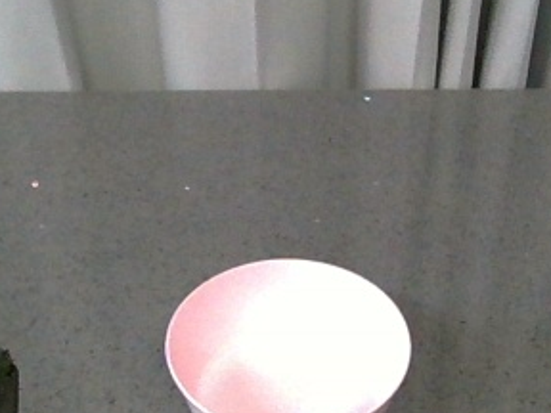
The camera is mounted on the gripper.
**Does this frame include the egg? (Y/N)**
N

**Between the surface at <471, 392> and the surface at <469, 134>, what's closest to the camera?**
The surface at <471, 392> is the nearer one.

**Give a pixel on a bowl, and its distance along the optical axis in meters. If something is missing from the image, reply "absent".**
<287, 362>, 0.42 m

